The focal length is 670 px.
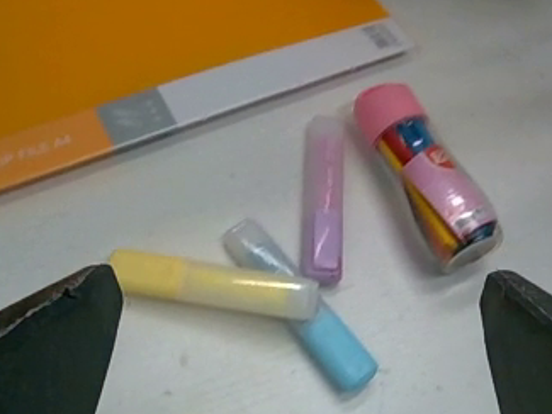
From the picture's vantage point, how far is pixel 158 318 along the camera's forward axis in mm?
377

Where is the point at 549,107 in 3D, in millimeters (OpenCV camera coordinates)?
(205, -74, 485)

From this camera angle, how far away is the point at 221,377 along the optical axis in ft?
1.194

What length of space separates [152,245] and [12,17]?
192 millimetres

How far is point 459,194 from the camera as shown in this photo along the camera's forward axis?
387 millimetres

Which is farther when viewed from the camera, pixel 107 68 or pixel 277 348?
pixel 107 68

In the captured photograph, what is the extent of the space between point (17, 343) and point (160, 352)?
0.882ft

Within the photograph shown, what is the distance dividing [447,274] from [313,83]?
0.527ft

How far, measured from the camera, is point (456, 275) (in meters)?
0.409

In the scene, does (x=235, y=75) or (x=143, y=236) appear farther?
(x=235, y=75)

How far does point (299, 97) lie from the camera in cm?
46.2

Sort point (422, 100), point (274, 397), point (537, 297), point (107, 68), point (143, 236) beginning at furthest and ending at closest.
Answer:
1. point (422, 100)
2. point (107, 68)
3. point (143, 236)
4. point (274, 397)
5. point (537, 297)

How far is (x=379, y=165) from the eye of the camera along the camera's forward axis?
17.43 inches

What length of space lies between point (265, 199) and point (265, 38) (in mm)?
126

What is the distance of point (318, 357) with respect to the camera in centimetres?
36.5

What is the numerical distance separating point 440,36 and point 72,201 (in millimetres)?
298

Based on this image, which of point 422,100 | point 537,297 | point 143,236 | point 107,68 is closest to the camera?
point 537,297

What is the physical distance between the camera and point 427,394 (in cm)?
37.1

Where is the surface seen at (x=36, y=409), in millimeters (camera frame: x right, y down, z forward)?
(-39, 34, 113)

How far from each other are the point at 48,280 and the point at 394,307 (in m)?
0.199

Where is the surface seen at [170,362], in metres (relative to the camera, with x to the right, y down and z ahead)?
(-0.056, 0.084, 0.365)

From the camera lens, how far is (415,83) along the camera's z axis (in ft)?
1.577

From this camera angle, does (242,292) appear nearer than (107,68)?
Yes
